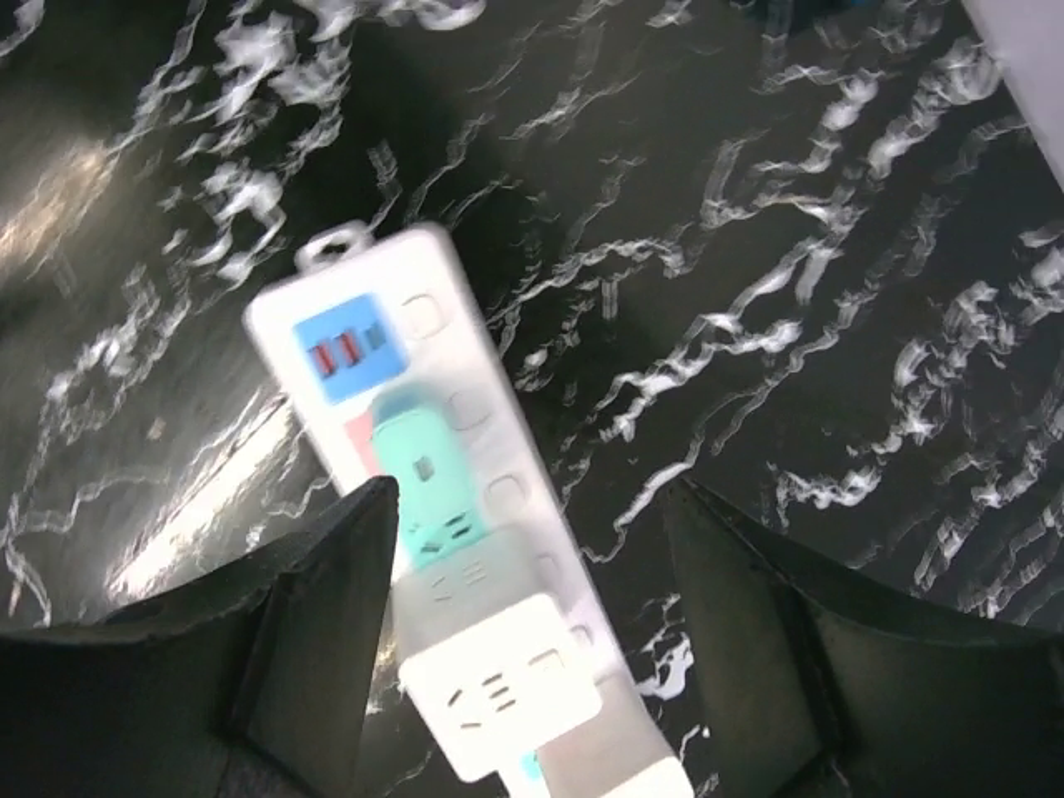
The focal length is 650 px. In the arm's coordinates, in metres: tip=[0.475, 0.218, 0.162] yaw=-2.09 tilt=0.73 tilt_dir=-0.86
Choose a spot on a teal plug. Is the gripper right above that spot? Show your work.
Teal plug: pixel (416, 441)
Where the gripper would land: (449, 399)
Error right in the image ≈ -0.018 m
Error up in the image ≈ -0.007 m
Image right, in the arm's axes = (cos(yaw), sin(yaw)) = (cos(-2.09), sin(-2.09)) = (-0.496, -0.868)
Image up, in the arm's axes = (-sin(yaw), cos(yaw)) = (0.868, -0.496)
Move = error right * image right + error up * image up = -0.018 * (-0.496, -0.868) + (-0.007) * (0.868, -0.496) = (0.003, 0.019) m
Goal = tip + move = (0.475, 0.218) + (0.003, 0.019) = (0.478, 0.237) m
Length of the move = sqrt(0.003^2 + 0.019^2) = 0.019 m
Lined up (within 0.02 m)? 0.019 < 0.02, so yes
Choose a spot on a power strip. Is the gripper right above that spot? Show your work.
Power strip: pixel (374, 341)
Where the gripper would land: (449, 399)
Error right in the image ≈ -0.027 m
Error up in the image ≈ 0.024 m
Image right, in the arm's axes = (cos(yaw), sin(yaw)) = (cos(-2.09), sin(-2.09)) = (-0.496, -0.868)
Image up, in the arm's axes = (-sin(yaw), cos(yaw)) = (0.868, -0.496)
Move = error right * image right + error up * image up = -0.027 * (-0.496, -0.868) + 0.024 * (0.868, -0.496) = (0.034, 0.012) m
Goal = tip + move = (0.475, 0.218) + (0.034, 0.012) = (0.509, 0.230) m
Length of the move = sqrt(0.034^2 + 0.012^2) = 0.036 m
Lined up (within 0.02 m)? 0.036 >= 0.02, so no
